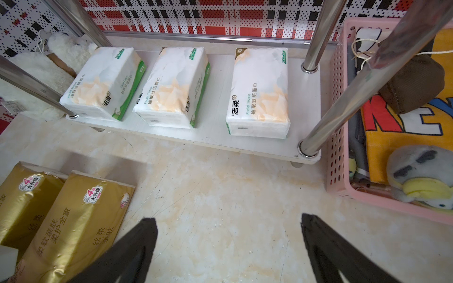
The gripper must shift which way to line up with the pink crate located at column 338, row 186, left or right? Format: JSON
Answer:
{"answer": "right"}
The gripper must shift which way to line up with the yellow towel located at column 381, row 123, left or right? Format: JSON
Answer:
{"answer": "right"}
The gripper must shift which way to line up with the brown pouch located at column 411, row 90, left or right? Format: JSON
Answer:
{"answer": "right"}
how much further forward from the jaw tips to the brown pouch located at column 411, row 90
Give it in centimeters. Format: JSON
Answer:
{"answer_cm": 18}
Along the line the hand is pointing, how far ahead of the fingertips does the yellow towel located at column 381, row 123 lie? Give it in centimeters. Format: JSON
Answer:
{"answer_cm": 17}
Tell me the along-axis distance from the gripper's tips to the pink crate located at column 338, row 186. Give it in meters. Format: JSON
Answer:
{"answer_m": 0.12}
